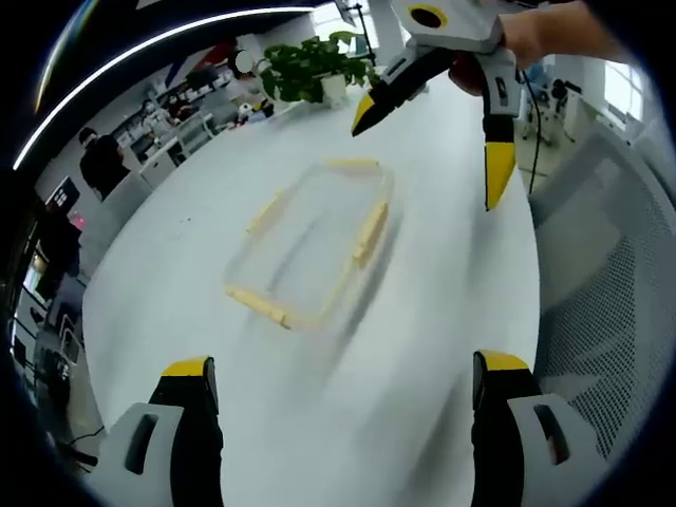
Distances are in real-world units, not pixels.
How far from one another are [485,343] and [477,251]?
0.10m

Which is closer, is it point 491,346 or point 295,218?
point 491,346

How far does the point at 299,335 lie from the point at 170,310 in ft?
0.75

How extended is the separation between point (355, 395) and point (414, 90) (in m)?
0.29

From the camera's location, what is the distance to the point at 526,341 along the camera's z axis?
0.473 feet

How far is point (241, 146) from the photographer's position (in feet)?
1.97

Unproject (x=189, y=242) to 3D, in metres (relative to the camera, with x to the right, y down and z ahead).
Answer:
(-0.288, -0.022, 0.346)

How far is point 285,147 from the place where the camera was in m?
0.48

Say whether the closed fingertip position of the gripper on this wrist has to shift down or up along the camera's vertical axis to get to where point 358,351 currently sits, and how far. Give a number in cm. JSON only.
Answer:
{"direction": "down", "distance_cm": 3.4}

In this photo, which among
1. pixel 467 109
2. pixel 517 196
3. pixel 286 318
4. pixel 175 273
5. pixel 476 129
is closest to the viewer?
pixel 286 318

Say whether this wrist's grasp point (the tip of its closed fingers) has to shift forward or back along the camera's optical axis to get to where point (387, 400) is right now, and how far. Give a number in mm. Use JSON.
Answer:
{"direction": "forward", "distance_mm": 27}

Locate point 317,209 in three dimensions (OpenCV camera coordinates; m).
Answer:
(-0.037, -0.062, 0.309)

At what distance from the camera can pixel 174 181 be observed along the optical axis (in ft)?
2.09

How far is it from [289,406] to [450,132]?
1.726 feet

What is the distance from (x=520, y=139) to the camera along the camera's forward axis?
63.58 inches

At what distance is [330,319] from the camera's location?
8.19 inches

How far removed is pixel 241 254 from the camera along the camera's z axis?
291mm

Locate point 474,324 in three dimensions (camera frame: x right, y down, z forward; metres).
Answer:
(0.118, 0.064, 0.171)

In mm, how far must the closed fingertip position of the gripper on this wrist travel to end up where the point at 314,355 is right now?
81

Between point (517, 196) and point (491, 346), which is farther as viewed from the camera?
point (517, 196)

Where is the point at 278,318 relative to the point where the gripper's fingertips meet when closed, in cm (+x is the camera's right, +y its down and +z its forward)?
(-4.1, -0.8, 1.5)

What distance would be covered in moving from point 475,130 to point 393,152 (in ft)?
0.75

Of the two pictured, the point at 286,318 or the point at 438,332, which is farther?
the point at 438,332

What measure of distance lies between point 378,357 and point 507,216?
0.23 metres

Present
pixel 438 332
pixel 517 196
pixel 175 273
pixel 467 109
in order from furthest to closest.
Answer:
pixel 467 109, pixel 175 273, pixel 517 196, pixel 438 332

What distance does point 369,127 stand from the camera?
0.21 metres

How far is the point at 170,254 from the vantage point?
1.133 ft
